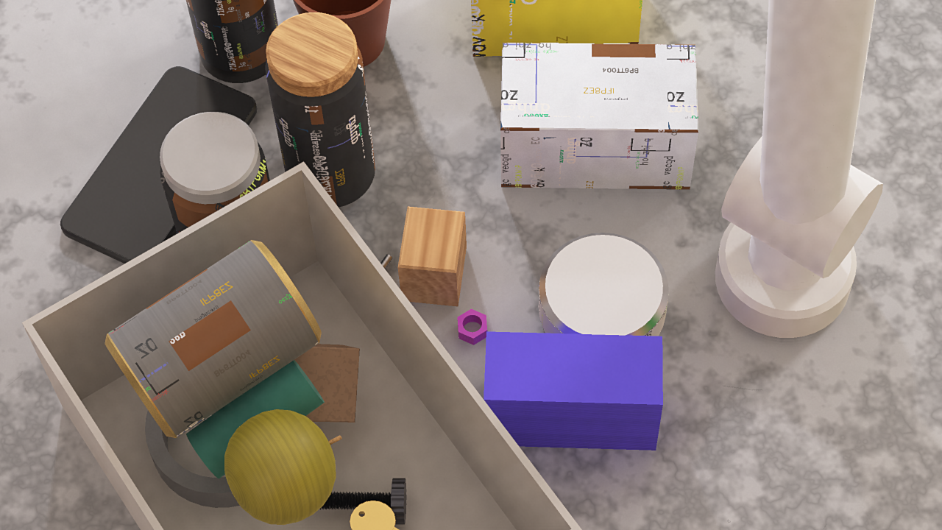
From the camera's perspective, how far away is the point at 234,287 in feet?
3.715

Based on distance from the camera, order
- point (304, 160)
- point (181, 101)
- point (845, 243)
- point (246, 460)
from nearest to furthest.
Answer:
point (246, 460) < point (845, 243) < point (304, 160) < point (181, 101)

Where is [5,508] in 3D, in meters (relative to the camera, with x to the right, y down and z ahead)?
(-0.298, 0.155, 1.243)

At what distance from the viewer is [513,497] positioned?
1.187 meters

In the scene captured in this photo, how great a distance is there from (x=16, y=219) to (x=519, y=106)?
14.12 inches

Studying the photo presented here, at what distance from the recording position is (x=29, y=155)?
1.373 m

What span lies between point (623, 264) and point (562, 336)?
0.089m

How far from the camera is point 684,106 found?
1.292m

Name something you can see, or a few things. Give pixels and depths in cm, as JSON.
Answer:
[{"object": "can", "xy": [603, 288], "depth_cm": 127.2}, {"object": "block", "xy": [576, 389], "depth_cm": 119.9}]

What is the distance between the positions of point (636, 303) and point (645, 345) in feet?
0.194

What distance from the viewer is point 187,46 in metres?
1.416

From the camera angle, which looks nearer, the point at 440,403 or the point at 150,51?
the point at 440,403

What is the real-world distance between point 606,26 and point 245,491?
456mm

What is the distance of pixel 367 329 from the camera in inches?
51.07

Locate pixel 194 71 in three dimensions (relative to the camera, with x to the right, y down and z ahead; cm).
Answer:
(-20.0, -14.0, 140.5)

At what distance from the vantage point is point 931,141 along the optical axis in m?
1.363

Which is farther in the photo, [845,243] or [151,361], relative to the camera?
[845,243]

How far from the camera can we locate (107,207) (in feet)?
4.401
